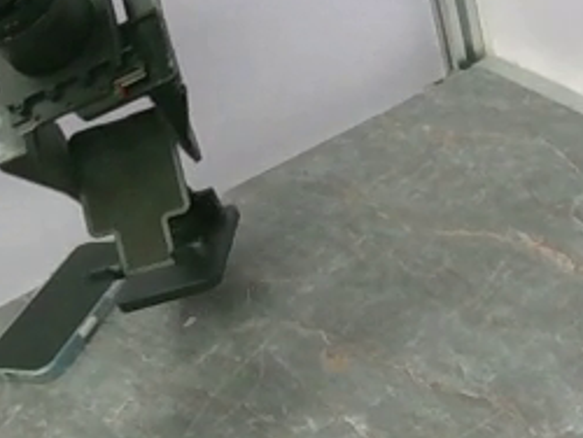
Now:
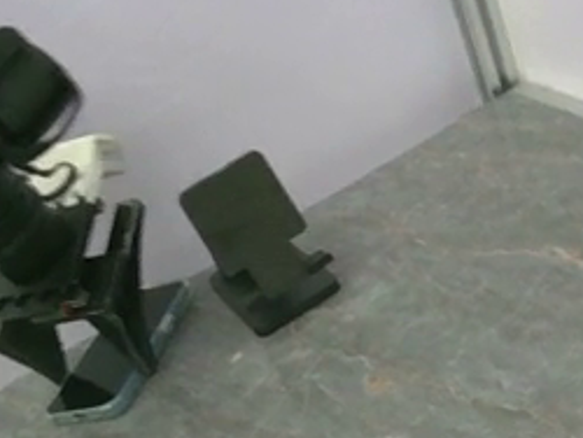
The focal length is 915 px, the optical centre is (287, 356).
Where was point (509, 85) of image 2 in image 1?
[475, 58]
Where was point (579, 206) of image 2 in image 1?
[544, 191]
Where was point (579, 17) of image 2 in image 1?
out of view
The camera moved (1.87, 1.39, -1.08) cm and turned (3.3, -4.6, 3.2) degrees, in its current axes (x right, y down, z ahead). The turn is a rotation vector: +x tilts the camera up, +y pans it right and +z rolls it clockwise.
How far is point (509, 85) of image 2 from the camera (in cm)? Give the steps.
Same point in image 1: (475, 58)
Lens distortion: small
Without the rotation = (475, 58) rotated by (-3.3, 4.6, -3.2) degrees = (533, 98)
Disparity in x = 533 − 509 = 24 px
Pixels from centre = 533 − 287 = 246 px
Depth = (focal length × move right − pixels from centre × move ahead) / disparity = (915 × 1.87 − 246 × (-1.08)) / 24 = (1711.05 − (-265.68)) / 24 = 1976.73 / 24 = 82.4 cm
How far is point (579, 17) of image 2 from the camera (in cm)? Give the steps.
Same point in image 1: out of view, so can't triangulate
Estimated depth ≈ 70.1 cm
